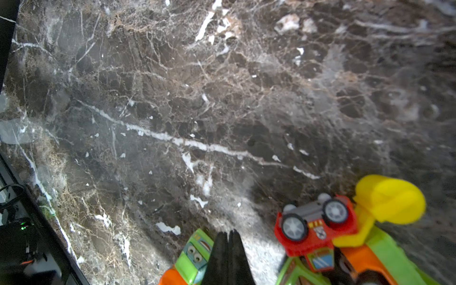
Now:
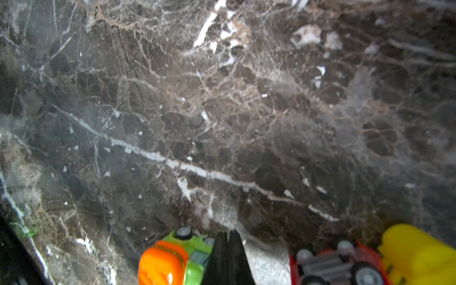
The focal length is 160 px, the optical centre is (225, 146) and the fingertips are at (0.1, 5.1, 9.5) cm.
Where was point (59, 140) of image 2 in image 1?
[83, 130]
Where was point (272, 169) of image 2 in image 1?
[262, 138]
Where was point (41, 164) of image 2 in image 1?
[67, 152]
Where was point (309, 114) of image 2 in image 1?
[291, 88]
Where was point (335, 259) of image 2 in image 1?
[313, 205]
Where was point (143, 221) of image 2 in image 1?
[153, 194]
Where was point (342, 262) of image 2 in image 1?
[318, 205]
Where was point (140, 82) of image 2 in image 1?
[151, 74]
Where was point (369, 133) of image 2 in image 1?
[342, 100]
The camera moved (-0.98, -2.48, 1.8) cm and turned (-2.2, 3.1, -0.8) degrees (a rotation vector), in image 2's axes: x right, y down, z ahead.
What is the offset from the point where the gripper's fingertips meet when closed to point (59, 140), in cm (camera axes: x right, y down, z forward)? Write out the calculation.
In image 1: (83, 130)
Lens distortion: small
With the camera's turn undone = (83, 130) rotated by (2.2, -3.1, 0.8) degrees = (66, 121)
Parallax in y = 121 - 140 = -19 px
Pixels from centre = 121 - 146 = -25 px
Depth = (focal length * move down - pixels from centre * move ahead) / parallax = (160 * (-2.48) - (-25) * 1.8) / (-19) = (-396.8 - (-45)) / (-19) = -351.8 / (-19) = 18.5 cm
Right of the camera = (x - centre x) * depth / focal length = (59 - 225) * 18.5 / 160 = -19.2 cm
Down from the camera = (y - centre y) * depth / focal length = (140 - 146) * 18.5 / 160 = -0.7 cm
From the fingertips = (right, down, depth) - fingertips = (-19.2, -0.7, 18.5) - (0.1, 5.1, 9.5) = (-19.3, -5.8, 9.0) cm
Between the fingers? no
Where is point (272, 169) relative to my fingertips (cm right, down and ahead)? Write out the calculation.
In image 1: (262, 138)
Lens distortion: small
With the camera's turn undone = (262, 138) rotated by (2.2, -3.1, 0.8) degrees = (253, 132)
Parallax in y = 132 - 169 = -37 px
Pixels from centre = 132 - 146 = -14 px
Depth = (focal length * move down - pixels from centre * move ahead) / parallax = (160 * (-2.48) - (-14) * 1.8) / (-37) = (-396.8 - (-25.2)) / (-37) = -371.6 / (-37) = 10.0 cm
Right of the camera = (x - centre x) * depth / focal length = (272 - 225) * 10.0 / 160 = 2.9 cm
Down from the camera = (y - centre y) * depth / focal length = (169 - 146) * 10.0 / 160 = 1.4 cm
From the fingertips = (right, down, depth) - fingertips = (2.9, 1.4, 10.0) - (0.1, 5.1, 9.5) = (2.8, -3.7, 0.5) cm
Between the fingers? no
